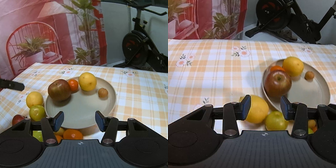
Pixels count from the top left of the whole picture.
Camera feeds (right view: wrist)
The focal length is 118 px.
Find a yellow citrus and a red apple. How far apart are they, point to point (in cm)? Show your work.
Yellow citrus: pixel (293, 66), depth: about 30.6 cm
Red apple: pixel (277, 84), depth: about 24.9 cm
Difference in the image plane: about 6.1 cm
Depth difference = 30.6 - 24.9 = 5.7 cm
Distance = sqrt(difference in the image plane^2 + depth difference^2) = sqrt(6.1^2 + 5.7^2) = 8.3 cm
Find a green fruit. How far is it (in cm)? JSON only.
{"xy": [275, 120], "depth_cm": 20.4}
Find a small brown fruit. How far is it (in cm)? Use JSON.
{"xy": [309, 75], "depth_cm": 33.4}
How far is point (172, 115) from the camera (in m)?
0.194
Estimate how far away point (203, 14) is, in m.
0.555
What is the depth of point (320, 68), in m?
0.406
